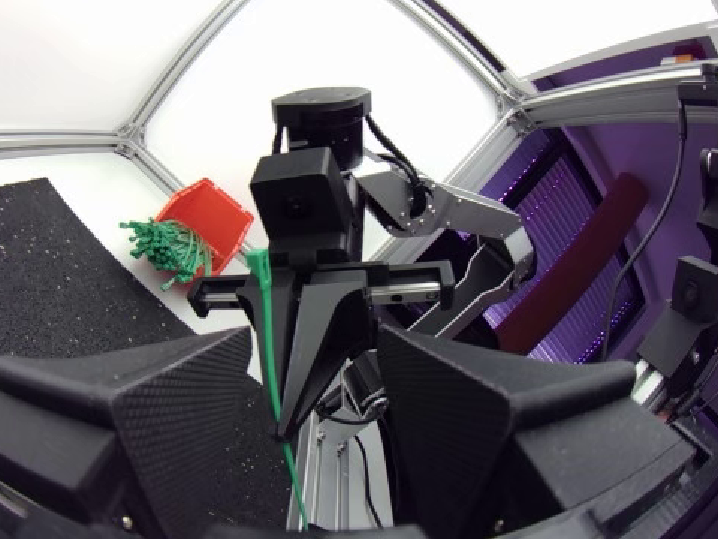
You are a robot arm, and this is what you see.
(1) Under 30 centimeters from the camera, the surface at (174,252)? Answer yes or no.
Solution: no
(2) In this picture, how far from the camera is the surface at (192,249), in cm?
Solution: 50.8 centimeters
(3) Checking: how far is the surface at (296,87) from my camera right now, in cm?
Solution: 71.1 centimeters
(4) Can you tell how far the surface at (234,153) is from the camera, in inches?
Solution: 29.6 inches
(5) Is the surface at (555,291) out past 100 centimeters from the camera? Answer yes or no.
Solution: yes
